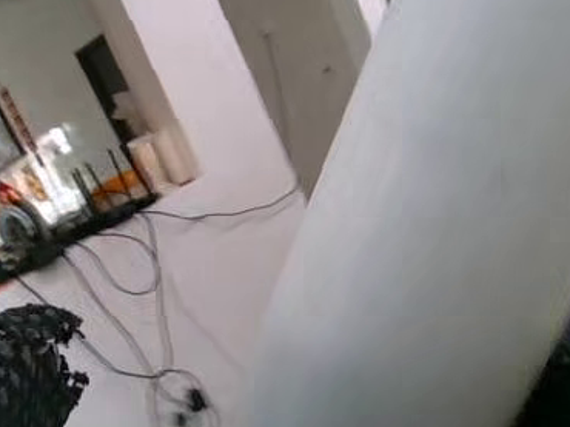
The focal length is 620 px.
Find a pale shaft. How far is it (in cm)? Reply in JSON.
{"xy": [421, 309], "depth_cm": 6.9}
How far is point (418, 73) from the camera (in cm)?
6.9
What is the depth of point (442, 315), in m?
0.069
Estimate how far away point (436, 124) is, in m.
0.067
